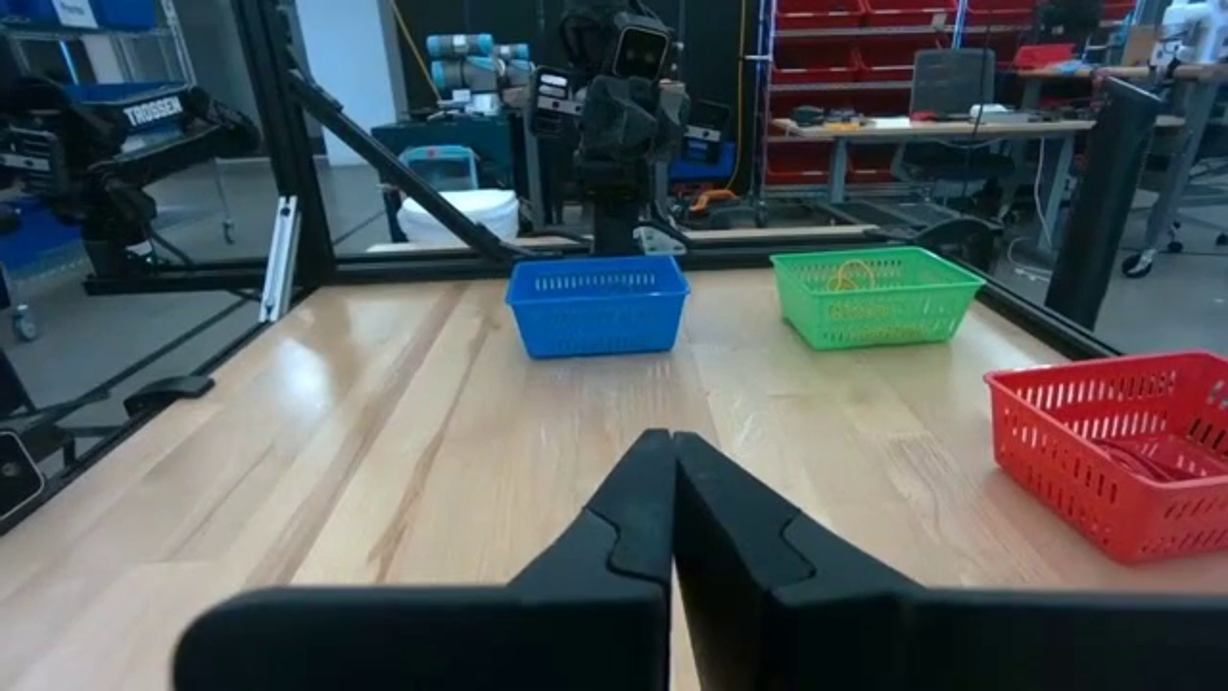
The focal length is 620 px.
To fit around the blue basket at (x=595, y=306), the fingers should spread 0.140 meters.
Between the blue basket at (x=595, y=306) and the red basket at (x=1102, y=421), the more distant from the lens is the blue basket.
